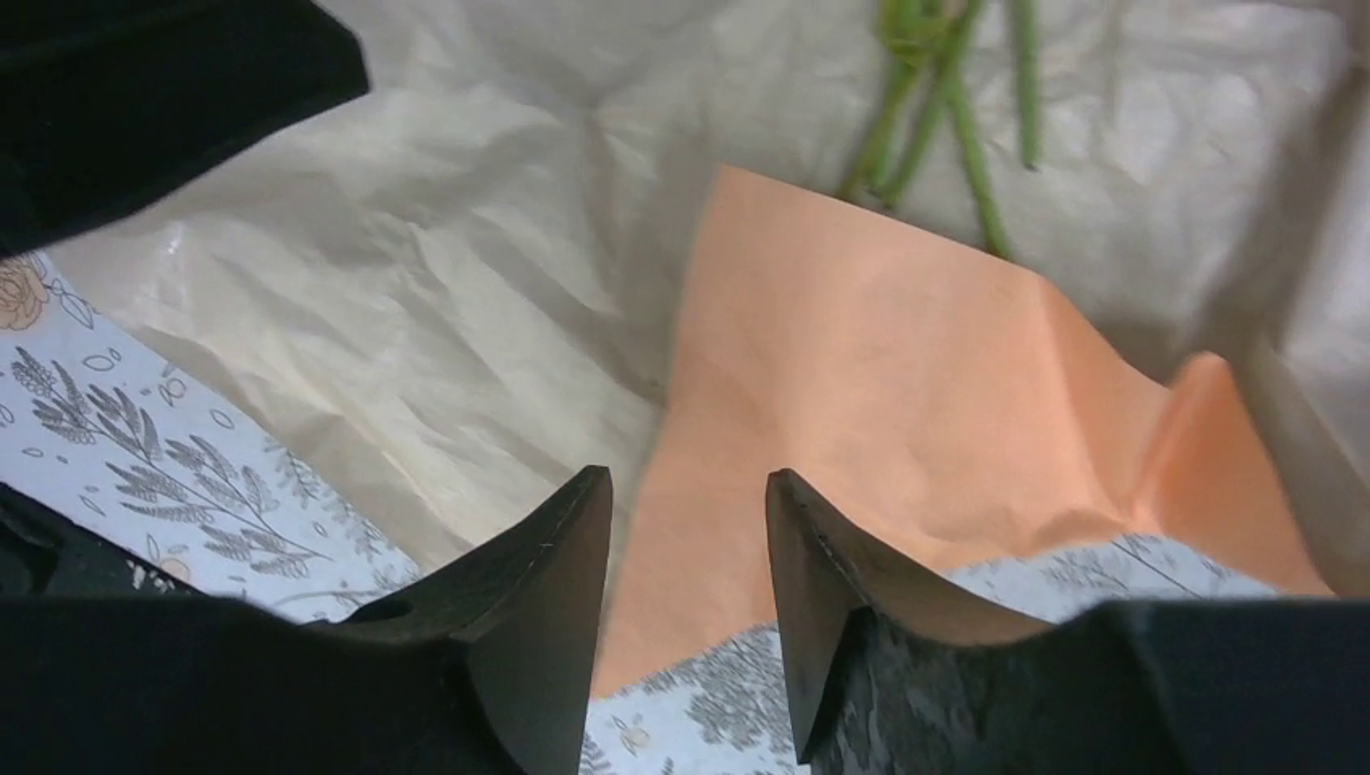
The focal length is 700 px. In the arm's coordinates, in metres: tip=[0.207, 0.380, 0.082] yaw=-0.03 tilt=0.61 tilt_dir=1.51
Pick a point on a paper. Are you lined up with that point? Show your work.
Paper: pixel (897, 370)
Where the gripper would land if lowered vertically: (685, 397)
Error right in the picture ≈ 0.065 m
Error up in the picture ≈ 0.008 m
Picture right, in the arm's axes = (cos(yaw), sin(yaw)) = (cos(-0.03), sin(-0.03)) = (1.000, -0.030)
Picture up, in the arm's axes = (-sin(yaw), cos(yaw)) = (0.030, 1.000)
Move = error right × picture right + error up × picture up = 0.065 × (1.000, -0.030) + 0.008 × (0.030, 1.000) = (0.065, 0.006) m
Goal = tip + move = (0.207, 0.380) + (0.065, 0.006) = (0.272, 0.386) m
Length of the move = √(0.065² + 0.006²) = 0.065 m
Lined up (within 0.02 m)? 0.065 ≥ 0.02, so no
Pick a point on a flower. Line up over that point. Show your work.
Flower: pixel (21, 283)
Where the gripper would land if lowered vertically: (685, 397)
Error right in the picture ≈ -0.200 m
Error up in the picture ≈ 0.036 m
Picture right, in the arm's axes = (cos(yaw), sin(yaw)) = (cos(-0.03), sin(-0.03)) = (1.000, -0.030)
Picture up, in the arm's axes = (-sin(yaw), cos(yaw)) = (0.030, 1.000)
Move = error right × picture right + error up × picture up = -0.200 × (1.000, -0.030) + 0.036 × (0.030, 1.000) = (-0.199, 0.042) m
Goal = tip + move = (0.207, 0.380) + (-0.199, 0.042) = (0.008, 0.422) m
Length of the move = √((-0.199)² + 0.042²) = 0.203 m
Lined up before moving (within 0.02 m)? 0.203 ≥ 0.02, so no
